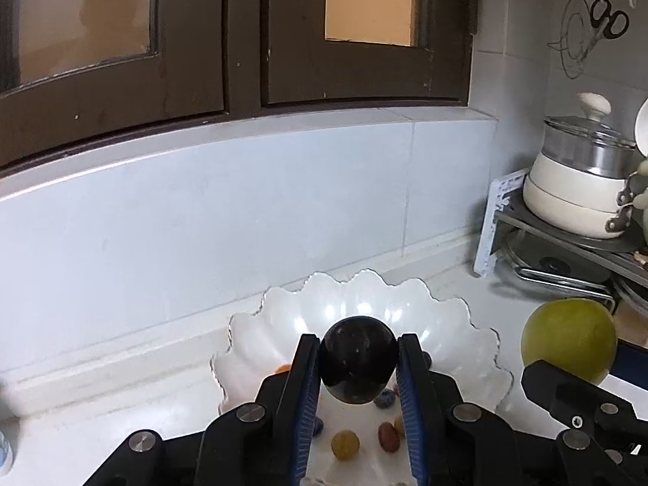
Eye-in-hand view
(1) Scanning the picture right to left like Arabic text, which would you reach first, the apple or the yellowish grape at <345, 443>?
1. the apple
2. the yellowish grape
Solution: 1
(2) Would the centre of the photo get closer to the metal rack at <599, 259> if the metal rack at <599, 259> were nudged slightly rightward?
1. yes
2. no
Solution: 2
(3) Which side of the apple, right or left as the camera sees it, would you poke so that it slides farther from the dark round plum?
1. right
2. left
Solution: 2
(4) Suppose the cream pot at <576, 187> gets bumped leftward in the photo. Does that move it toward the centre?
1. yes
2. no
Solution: 1
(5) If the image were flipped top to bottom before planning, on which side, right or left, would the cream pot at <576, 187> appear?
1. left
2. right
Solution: 2
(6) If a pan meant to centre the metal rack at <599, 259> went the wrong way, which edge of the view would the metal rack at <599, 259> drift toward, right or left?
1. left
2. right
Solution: 2
